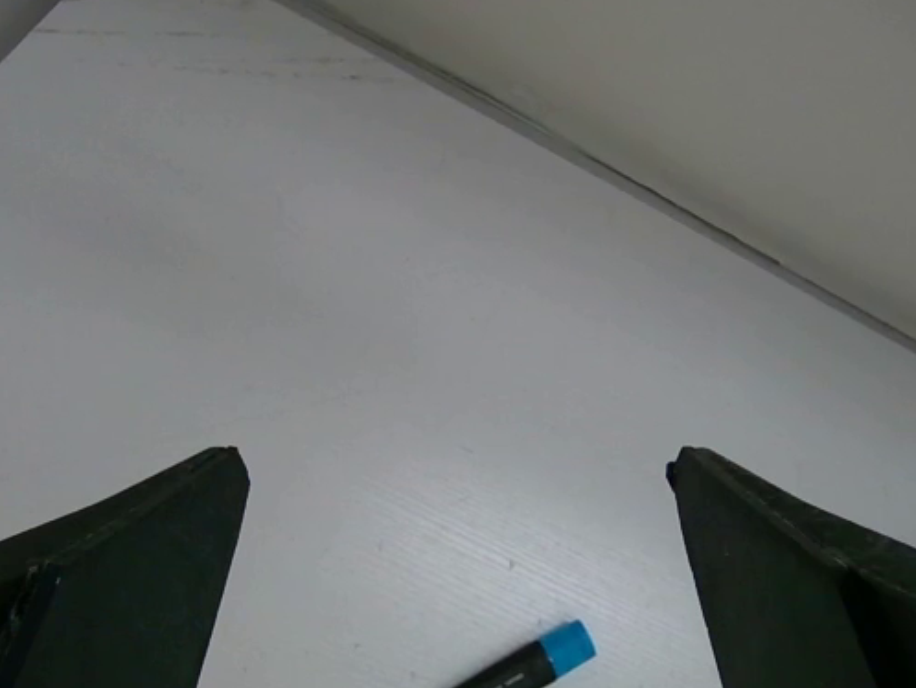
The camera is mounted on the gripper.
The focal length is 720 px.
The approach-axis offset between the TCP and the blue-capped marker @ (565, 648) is 7.4 cm.
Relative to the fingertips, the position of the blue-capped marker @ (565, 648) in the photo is lower.
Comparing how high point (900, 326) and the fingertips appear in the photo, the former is higher.
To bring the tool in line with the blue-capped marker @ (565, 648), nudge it right.
